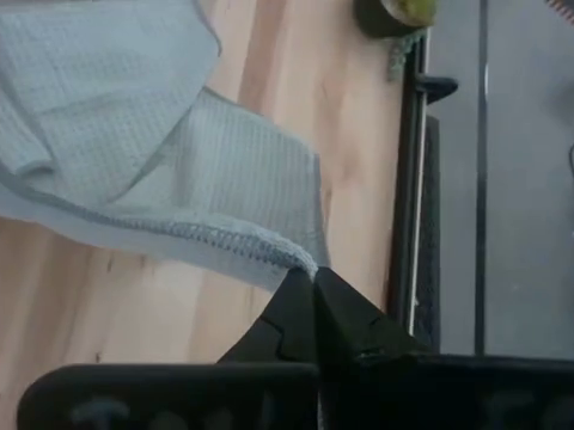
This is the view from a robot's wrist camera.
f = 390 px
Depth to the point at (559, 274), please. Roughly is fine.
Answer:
2.3 m.
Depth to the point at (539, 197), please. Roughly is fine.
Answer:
2.3 m.
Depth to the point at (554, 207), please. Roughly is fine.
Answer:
2.4 m.
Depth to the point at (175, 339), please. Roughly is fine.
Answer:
0.3 m.
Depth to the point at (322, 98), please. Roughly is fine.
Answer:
0.5 m.
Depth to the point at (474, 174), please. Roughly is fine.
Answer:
2.0 m.
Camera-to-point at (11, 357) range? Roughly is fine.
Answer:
0.3 m.
